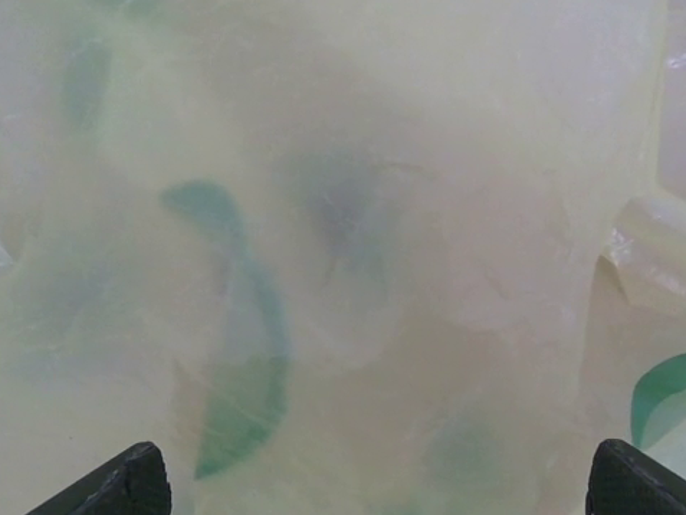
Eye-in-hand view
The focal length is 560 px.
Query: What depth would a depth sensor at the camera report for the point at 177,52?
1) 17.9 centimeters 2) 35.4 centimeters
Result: 1
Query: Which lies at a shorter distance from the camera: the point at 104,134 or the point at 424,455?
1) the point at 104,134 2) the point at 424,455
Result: 2
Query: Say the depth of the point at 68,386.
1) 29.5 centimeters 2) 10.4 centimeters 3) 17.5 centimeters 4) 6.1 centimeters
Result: 3
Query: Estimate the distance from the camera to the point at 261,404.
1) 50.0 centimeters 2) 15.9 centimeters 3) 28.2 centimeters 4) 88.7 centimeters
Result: 2
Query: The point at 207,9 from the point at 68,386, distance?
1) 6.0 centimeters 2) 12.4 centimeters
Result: 2
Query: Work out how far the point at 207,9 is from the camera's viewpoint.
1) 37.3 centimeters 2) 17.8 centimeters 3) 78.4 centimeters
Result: 2
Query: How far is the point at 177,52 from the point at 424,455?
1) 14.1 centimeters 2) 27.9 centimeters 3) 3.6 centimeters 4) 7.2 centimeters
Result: 1
